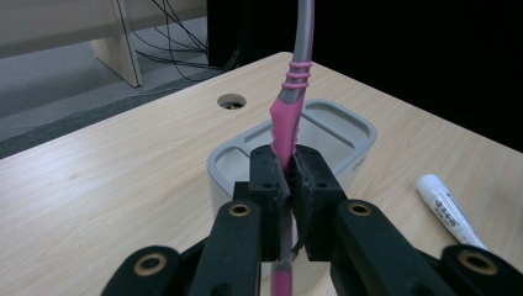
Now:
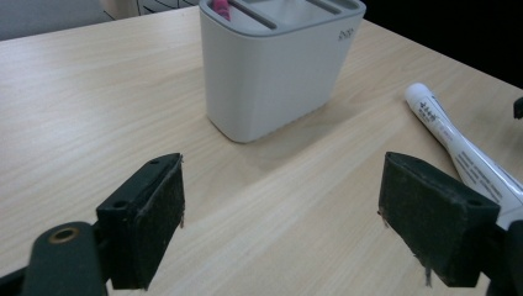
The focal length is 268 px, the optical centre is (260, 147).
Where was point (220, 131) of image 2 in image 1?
hidden
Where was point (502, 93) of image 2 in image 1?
[512, 163]
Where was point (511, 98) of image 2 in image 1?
[521, 169]
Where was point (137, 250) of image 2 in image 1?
on the gripper
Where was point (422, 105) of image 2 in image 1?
[438, 204]
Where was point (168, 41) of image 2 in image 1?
[168, 138]
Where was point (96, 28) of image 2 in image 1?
[94, 131]
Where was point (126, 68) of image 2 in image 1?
[127, 183]
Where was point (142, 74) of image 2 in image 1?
[144, 190]
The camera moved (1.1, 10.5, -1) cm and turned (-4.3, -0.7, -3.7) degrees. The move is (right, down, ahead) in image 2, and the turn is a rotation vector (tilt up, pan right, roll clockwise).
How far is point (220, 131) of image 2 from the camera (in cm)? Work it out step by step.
Same point in image 1: hidden, so can't triangulate
Depth by eye ≈ 27.1 cm
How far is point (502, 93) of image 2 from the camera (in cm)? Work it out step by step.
Same point in image 1: (512, 163)
Lens distortion: small
Without the rotation = (512, 163) rotated by (4.3, 0.7, 3.7) degrees = (516, 159)
Disparity in y = 159 - 93 = 66 px
Pixels from centre = 159 - 147 = 12 px
Depth = (focal length × move down - pixels from centre × move ahead) / disparity = (268 × 10.5 - 12 × (-1)) / 66 = (2814 - (-12)) / 66 = 2826 / 66 = 42.8 cm
